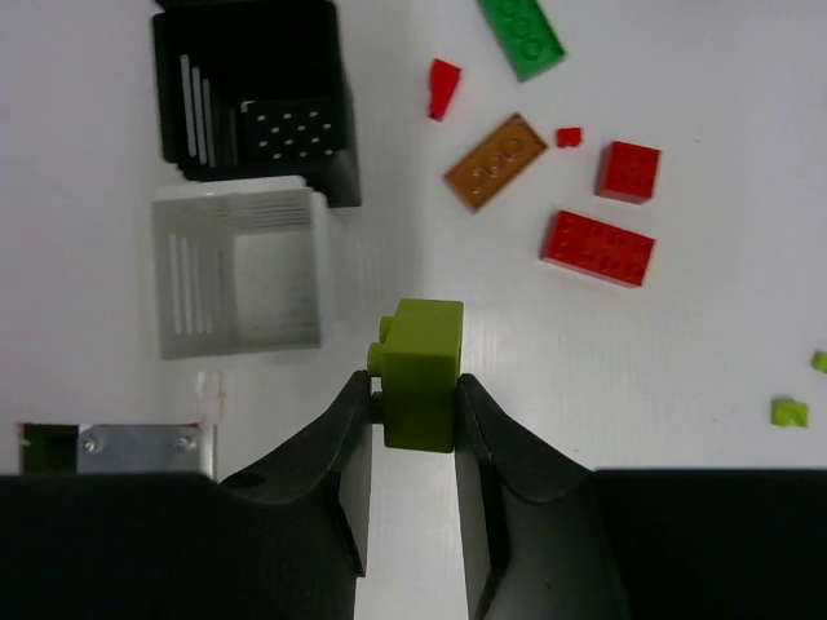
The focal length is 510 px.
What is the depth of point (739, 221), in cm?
33.6
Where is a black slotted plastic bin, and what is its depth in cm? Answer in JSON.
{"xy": [253, 91], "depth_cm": 31.1}
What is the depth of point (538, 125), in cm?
33.5
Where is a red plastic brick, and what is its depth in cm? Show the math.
Pixel: (589, 246)
Endpoints: (549, 234), (648, 264)
Apparent size = sqrt((648 - 549)^2 + (264 - 234)^2) = 103 px
True size ≈ 6.5 cm
Depth = focal length * true size / apparent size = 510 * 6.5 / 103 = 32.2 cm
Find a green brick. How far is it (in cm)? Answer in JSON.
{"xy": [415, 355], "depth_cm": 13.1}
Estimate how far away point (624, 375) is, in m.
0.334
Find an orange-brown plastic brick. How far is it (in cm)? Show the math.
Pixel: (512, 147)
Endpoints: (459, 194), (532, 129)
Apparent size = sqrt((532 - 459)^2 + (194 - 129)^2) = 98 px
True size ≈ 6.3 cm
Depth = focal length * true size / apparent size = 510 * 6.3 / 98 = 32.8 cm
